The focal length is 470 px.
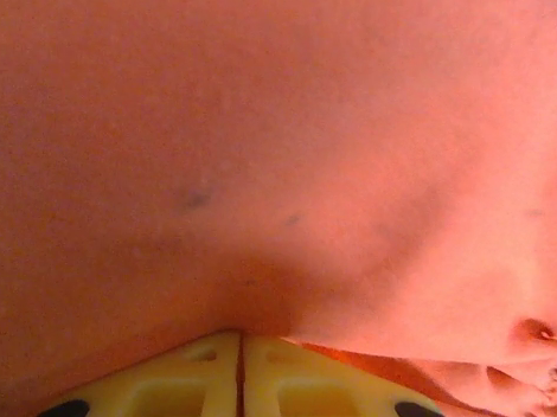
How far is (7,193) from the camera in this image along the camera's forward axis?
0.060 metres

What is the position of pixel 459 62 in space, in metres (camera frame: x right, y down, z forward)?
(0.033, -0.027, 0.087)

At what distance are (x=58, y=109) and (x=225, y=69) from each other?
0.080 ft

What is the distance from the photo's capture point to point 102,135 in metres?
0.064

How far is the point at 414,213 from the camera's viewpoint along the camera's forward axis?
0.310 ft

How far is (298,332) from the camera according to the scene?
92 millimetres

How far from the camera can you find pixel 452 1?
0.080 metres

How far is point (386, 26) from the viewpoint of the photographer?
0.077 metres

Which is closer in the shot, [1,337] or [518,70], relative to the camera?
[1,337]

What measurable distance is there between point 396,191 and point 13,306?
0.226 ft

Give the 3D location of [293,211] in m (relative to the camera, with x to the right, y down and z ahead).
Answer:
(0.002, 0.000, 0.082)

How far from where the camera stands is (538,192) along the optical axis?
107 mm

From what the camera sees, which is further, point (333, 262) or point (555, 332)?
point (555, 332)

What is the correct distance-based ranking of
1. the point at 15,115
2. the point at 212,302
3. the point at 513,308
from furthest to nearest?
the point at 513,308
the point at 212,302
the point at 15,115

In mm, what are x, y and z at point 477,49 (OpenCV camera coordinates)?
(36, -29, 87)

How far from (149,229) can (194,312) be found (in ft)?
0.061

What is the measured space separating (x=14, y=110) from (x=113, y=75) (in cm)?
1.4

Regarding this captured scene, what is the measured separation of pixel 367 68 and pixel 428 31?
0.013 m

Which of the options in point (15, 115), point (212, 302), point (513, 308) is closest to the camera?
point (15, 115)

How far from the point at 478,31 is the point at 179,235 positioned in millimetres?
64

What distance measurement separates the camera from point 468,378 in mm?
119

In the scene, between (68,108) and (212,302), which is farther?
(212,302)

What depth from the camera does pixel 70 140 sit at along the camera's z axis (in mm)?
62
